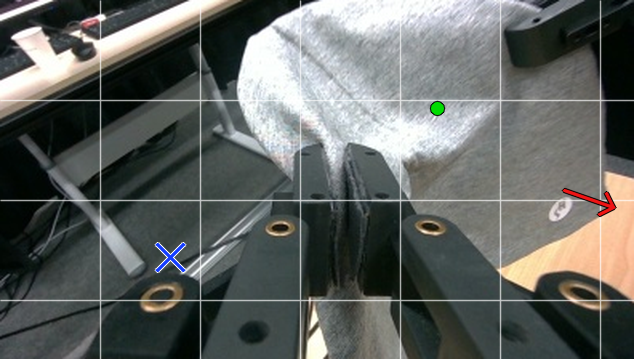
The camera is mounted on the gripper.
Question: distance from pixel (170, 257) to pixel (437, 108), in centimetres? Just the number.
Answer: 139.8

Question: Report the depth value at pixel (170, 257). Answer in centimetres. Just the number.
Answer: 135.9

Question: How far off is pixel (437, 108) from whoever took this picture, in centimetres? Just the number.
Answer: 16.0

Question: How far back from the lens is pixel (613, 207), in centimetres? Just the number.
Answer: 42.5

